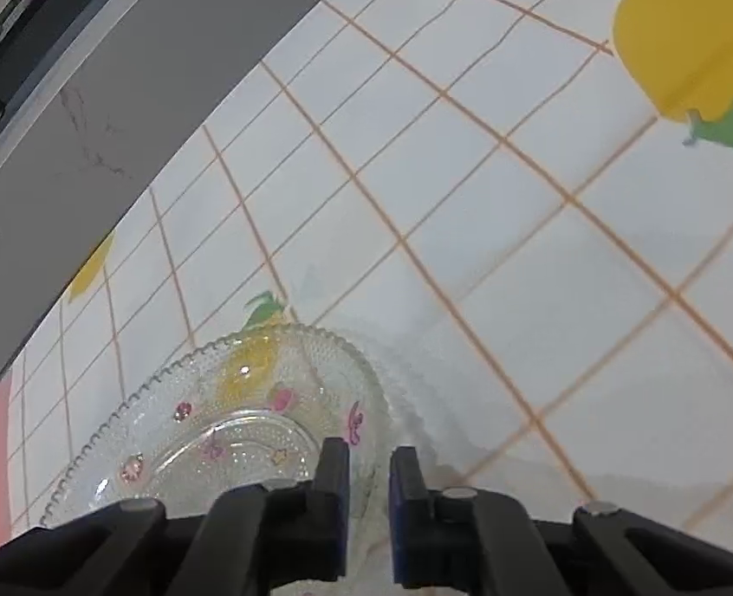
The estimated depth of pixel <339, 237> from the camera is 242 millimeters.
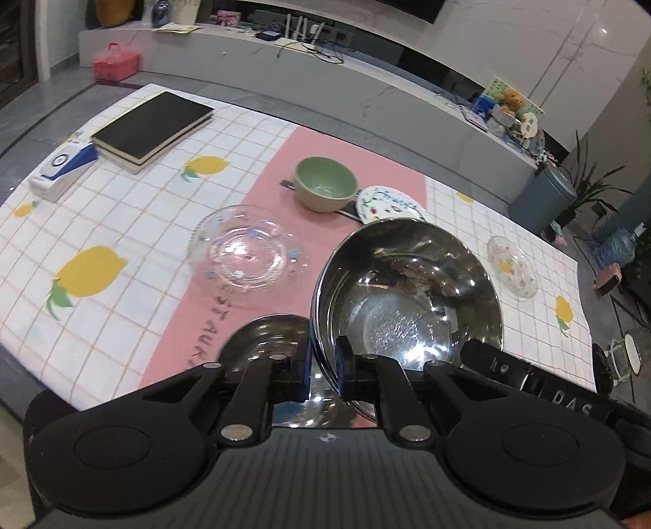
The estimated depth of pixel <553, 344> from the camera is 458 millimeters.
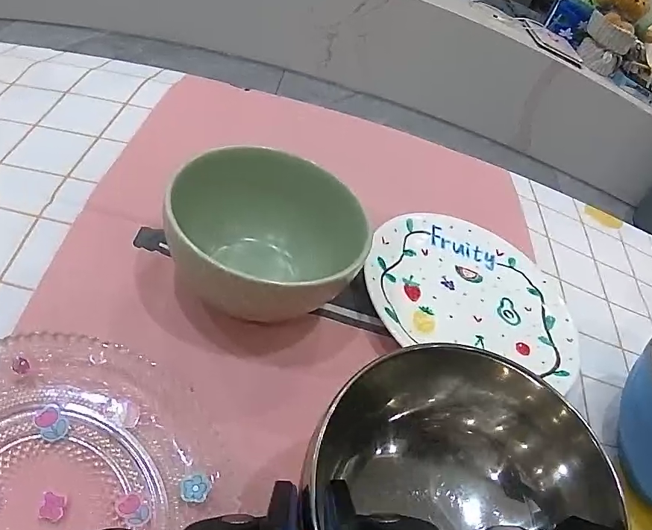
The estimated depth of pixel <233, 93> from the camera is 426 millimeters.
